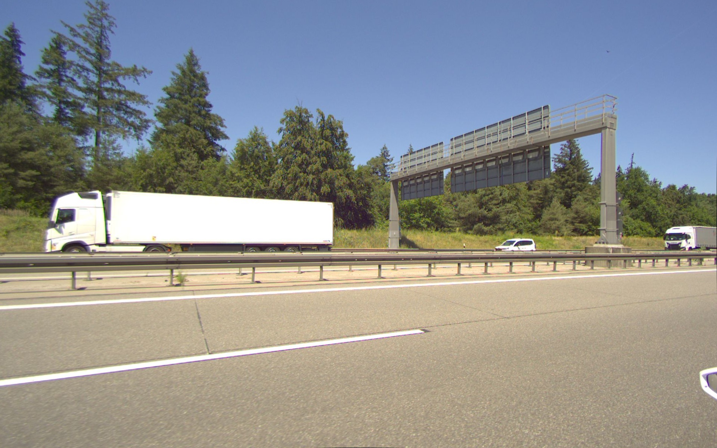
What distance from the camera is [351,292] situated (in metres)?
8.44

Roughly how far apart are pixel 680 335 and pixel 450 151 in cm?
2715

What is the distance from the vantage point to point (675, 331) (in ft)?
19.1

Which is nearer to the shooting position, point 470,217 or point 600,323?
point 600,323

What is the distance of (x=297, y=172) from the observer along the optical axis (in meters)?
47.2

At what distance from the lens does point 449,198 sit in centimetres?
7116

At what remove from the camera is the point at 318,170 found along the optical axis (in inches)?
1835

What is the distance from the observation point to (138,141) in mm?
55406

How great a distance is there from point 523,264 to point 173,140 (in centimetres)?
5048

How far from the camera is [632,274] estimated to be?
14.0m

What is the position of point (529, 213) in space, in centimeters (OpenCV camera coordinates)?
(3305, -244, 7232)

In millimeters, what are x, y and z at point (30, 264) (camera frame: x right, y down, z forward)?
(-6997, 760, 7769)

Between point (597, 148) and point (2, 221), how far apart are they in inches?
1548

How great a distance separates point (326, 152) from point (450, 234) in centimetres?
2101

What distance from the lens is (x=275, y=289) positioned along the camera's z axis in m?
8.72

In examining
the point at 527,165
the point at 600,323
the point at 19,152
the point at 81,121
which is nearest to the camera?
the point at 600,323

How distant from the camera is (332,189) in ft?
158

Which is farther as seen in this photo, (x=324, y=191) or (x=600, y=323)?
(x=324, y=191)

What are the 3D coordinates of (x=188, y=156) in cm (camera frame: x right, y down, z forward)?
(-2286, -888, 4878)

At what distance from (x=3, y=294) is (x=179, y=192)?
1689 inches

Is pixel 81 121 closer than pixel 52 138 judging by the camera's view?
No

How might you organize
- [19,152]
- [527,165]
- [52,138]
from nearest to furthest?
[527,165] → [19,152] → [52,138]

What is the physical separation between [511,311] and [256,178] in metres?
47.3
